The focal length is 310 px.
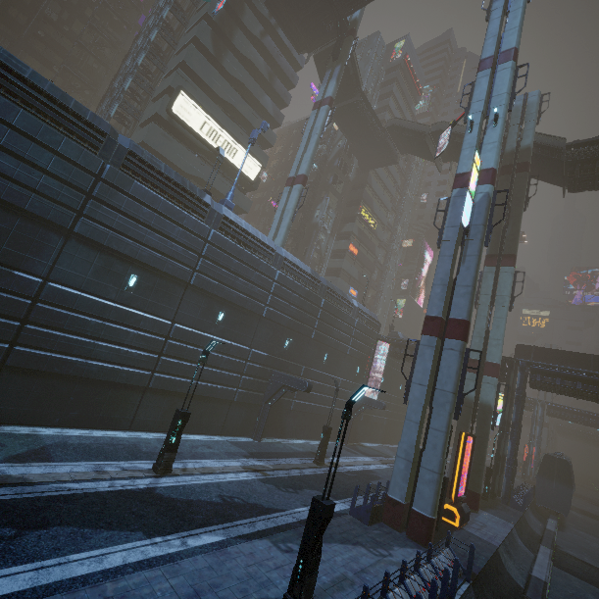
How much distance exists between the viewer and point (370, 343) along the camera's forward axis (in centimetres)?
3403

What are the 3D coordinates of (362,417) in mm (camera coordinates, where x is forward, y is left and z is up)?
(34103, -6870, -12725)

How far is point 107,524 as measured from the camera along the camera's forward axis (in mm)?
8877

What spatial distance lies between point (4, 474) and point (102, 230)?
9.86m

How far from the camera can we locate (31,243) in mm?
13147

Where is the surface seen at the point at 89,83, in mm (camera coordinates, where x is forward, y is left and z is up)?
(45178, 30052, 31030)

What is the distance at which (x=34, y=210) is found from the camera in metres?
13.0

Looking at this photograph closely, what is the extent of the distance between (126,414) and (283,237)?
17.3m

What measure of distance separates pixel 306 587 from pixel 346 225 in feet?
147

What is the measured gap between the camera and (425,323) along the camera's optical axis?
54.4 feet

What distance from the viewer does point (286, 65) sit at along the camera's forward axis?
123 ft

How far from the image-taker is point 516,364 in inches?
1193

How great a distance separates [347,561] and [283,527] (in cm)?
242

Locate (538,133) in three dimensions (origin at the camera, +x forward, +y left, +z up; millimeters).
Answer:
(28492, -22267, 15416)

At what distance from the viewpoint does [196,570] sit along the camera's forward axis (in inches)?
322

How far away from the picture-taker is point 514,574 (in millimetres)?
15524

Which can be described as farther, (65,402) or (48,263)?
(65,402)

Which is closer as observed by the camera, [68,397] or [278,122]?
[68,397]

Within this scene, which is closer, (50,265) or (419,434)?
(50,265)

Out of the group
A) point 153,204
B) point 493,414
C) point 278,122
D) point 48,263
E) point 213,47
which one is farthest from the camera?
point 278,122

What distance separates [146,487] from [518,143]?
120ft

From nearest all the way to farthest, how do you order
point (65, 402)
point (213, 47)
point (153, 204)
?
1. point (65, 402)
2. point (153, 204)
3. point (213, 47)

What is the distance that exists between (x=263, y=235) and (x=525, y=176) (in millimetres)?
23247
